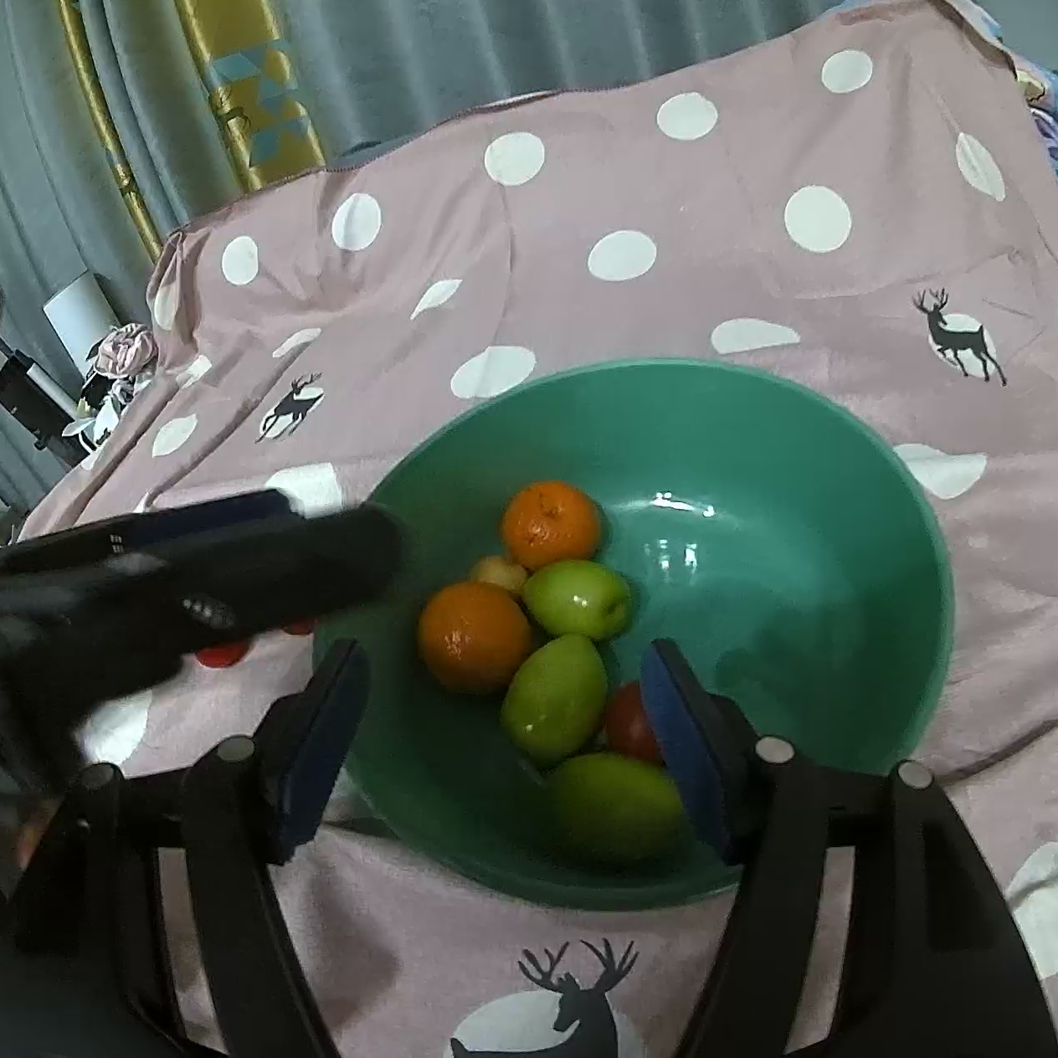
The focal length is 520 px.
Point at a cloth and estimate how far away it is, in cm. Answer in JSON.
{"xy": [765, 206], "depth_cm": 38.1}
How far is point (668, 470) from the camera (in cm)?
23.3
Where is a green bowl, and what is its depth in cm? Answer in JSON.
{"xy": [769, 534], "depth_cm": 20.7}
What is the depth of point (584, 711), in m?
0.165
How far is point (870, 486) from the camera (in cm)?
14.9
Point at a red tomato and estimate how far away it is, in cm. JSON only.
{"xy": [630, 735], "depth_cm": 15.4}
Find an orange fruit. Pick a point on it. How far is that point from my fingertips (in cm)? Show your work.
Where the fingertips would meet: at (515, 658), depth ~ 12.9 cm
Orange fruit: at (472, 625), depth ~ 18.8 cm
Forward = object depth - fingertip depth = 18.8 - 12.9 = 5.9 cm
Right of the fingertips ~ -1.5 cm
Down from the fingertips ~ 0.4 cm
Total distance = sqrt(forward**2 + right**2 + down**2) = sqrt(5.9**2 + (-1.5)**2 + 0.4**2) = 6.1 cm
